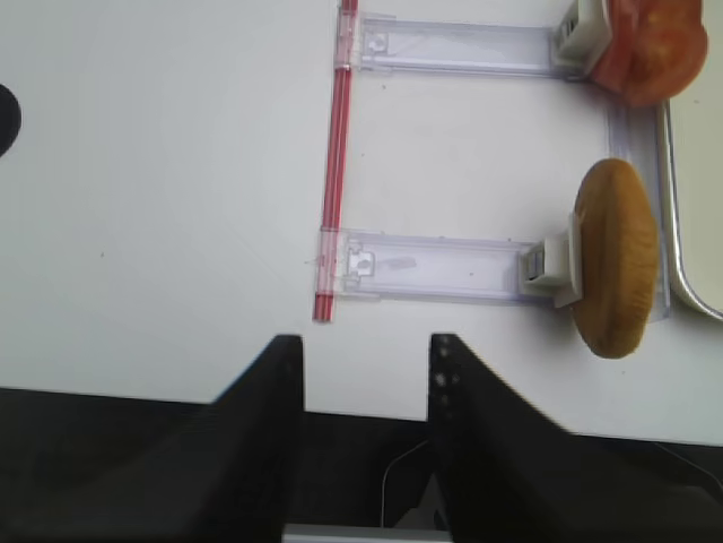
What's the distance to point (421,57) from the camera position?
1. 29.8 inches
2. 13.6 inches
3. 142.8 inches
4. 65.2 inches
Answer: 2.
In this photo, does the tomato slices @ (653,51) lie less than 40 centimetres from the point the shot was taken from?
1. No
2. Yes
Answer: 2.
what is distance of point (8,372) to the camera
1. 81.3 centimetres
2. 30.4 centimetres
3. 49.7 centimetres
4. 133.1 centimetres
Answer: 2.
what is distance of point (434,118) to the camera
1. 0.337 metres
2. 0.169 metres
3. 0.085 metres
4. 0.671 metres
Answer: 1.
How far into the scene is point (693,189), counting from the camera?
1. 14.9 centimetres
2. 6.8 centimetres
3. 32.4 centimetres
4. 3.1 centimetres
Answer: 3.
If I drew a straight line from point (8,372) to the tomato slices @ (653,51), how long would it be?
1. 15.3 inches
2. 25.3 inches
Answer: 1.
